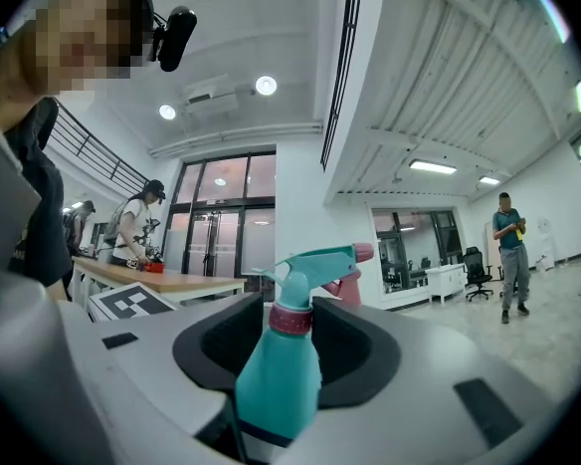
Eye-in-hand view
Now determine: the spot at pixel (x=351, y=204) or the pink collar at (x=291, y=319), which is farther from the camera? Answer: the spot at pixel (x=351, y=204)
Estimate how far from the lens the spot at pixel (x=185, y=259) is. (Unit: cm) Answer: 330 cm
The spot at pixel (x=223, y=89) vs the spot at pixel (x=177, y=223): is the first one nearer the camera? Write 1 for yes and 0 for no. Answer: 1
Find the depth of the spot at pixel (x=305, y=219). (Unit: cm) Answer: 320 cm
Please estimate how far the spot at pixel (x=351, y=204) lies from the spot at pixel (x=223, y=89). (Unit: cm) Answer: 404 cm
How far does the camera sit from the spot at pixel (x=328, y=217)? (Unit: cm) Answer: 321 cm
